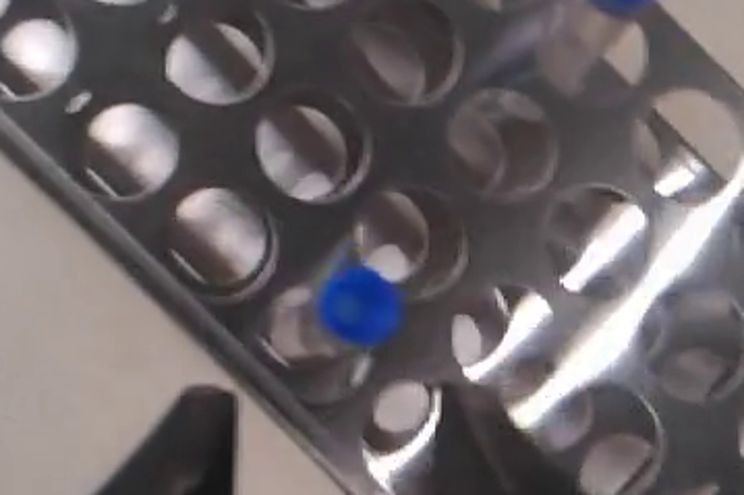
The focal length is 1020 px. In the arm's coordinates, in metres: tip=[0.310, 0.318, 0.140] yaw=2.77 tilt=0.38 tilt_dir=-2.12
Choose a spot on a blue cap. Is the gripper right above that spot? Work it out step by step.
Blue cap: pixel (361, 305)
Where the gripper would land: (307, 364)
Offset right in the image ≈ 0.006 m
Offset up in the image ≈ 0.014 m
Image right, in the arm's axes = (cos(yaw), sin(yaw)) = (cos(2.77), sin(2.77)) = (-0.932, 0.363)
Image up, in the arm's axes = (-sin(yaw), cos(yaw)) = (-0.363, -0.932)
Move = offset right × image right + offset up × image up = 0.006 × (-0.932, 0.363) + 0.014 × (-0.363, -0.932) = (-0.011, -0.011) m
Goal = tip + move = (0.310, 0.318) + (-0.011, -0.011) = (0.299, 0.307) m
Length of the move = √((-0.011)² + (-0.011)²) = 0.016 m
Lined up (within 0.02 m)? 0.016 < 0.02, so yes
